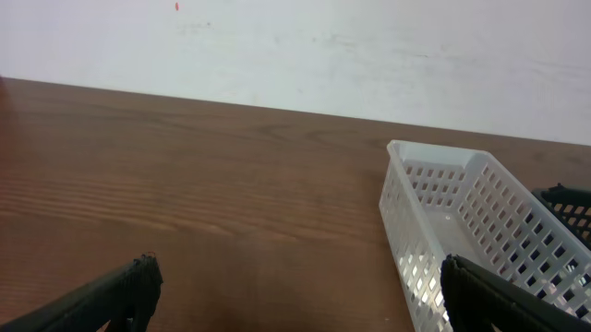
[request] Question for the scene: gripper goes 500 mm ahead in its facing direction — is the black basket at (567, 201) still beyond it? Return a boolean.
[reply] false
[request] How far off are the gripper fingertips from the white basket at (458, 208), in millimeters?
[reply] 355 mm
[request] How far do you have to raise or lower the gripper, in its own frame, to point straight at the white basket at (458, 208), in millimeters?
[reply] 146 mm down
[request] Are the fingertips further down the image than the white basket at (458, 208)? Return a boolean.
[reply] true
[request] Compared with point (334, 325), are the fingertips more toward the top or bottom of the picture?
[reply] top
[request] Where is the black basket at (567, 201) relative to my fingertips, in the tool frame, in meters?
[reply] 0.292 m right; 0.103 m down; 0.202 m forward
